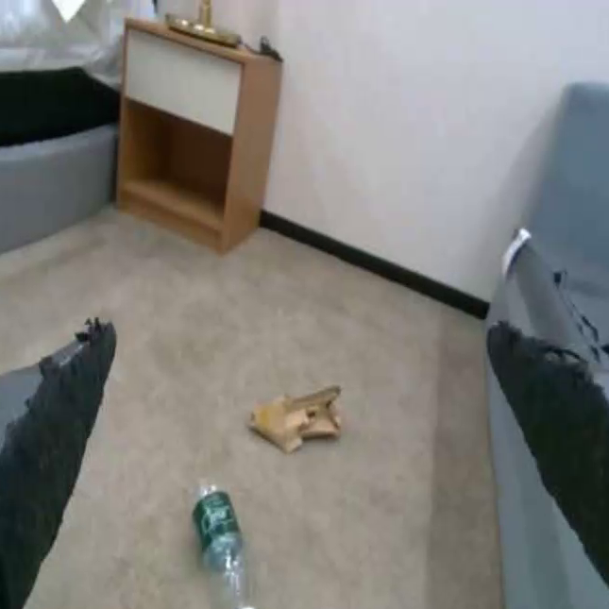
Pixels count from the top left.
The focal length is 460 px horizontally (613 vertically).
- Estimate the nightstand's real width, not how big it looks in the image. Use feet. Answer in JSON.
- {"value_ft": 1.6}
